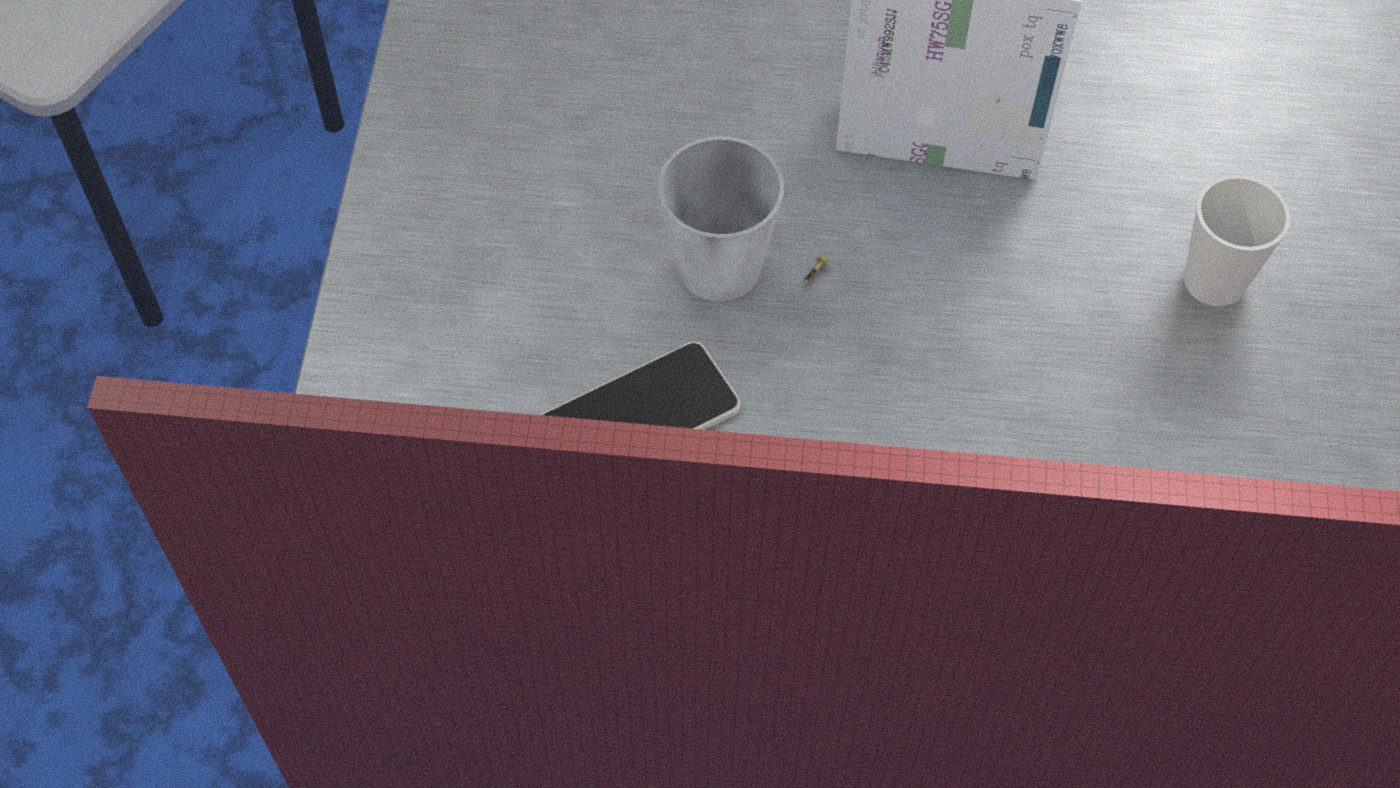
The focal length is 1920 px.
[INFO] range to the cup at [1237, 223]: 1.44 metres
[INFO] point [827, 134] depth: 1.53 metres
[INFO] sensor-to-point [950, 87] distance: 1.44 metres
